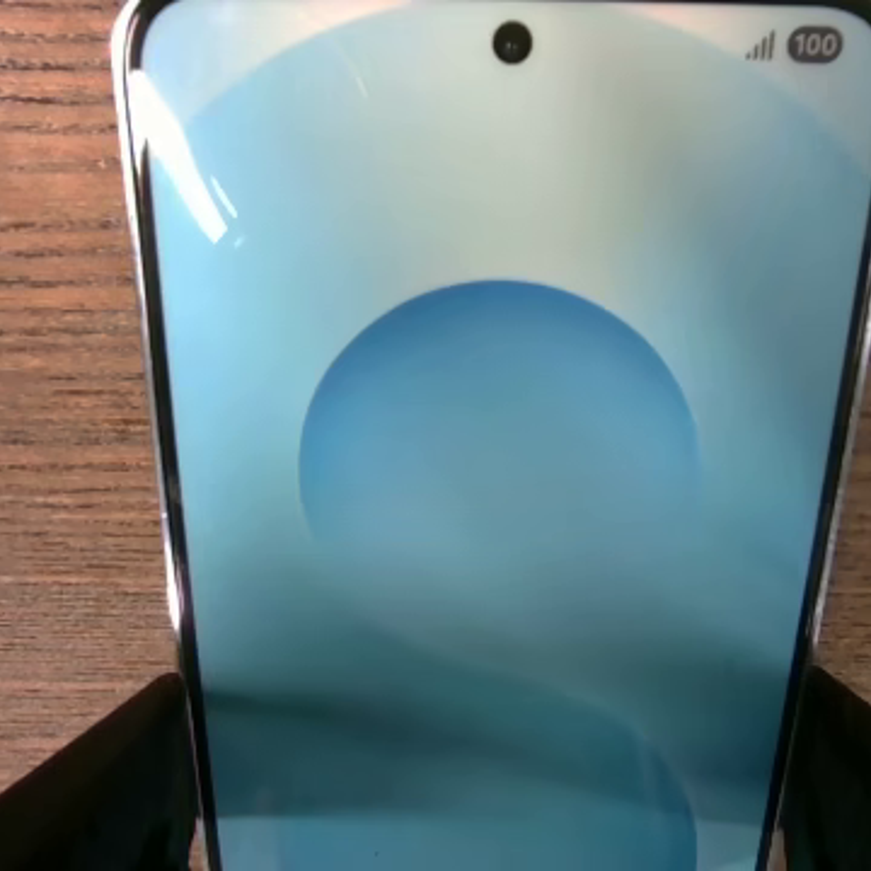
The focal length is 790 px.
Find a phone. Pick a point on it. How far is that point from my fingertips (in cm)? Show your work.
Where the fingertips would meet: at (483, 715), depth: about 9.5 cm
Phone: at (514, 216), depth: about 6.9 cm
Ahead = object depth - fingertip depth = 6.9 - 9.5 = -2.6 cm
Right of the fingertips: about 0.3 cm
Down from the fingertips: about -5.3 cm
Distance = sqrt(ahead^2 + right^2 + down^2) = sqrt((-2.6)^2 + 0.3^2 + (-5.3)^2) = 5.9 cm
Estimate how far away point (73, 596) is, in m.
0.093
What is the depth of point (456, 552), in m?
0.079
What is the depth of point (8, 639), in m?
0.095
